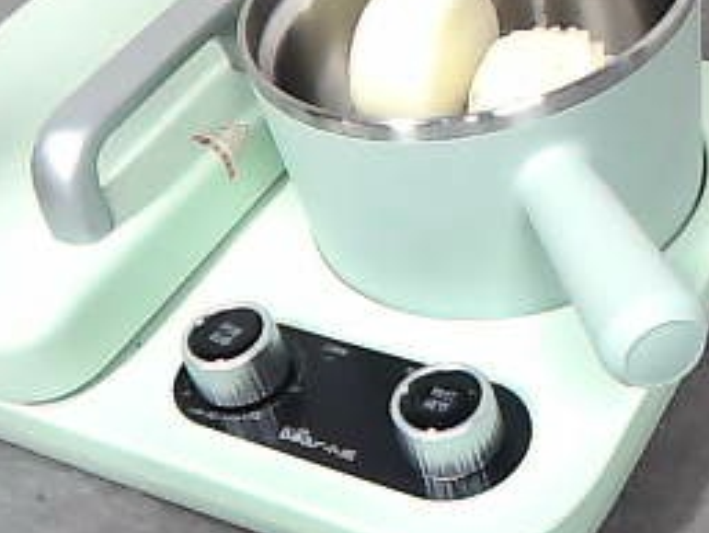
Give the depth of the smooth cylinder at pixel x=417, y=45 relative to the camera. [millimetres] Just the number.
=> 448
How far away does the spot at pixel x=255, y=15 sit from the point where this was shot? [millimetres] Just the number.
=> 441
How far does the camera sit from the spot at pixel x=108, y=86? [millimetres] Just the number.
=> 464
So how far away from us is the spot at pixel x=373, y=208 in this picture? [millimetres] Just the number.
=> 414
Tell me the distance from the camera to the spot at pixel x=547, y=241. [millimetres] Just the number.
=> 371
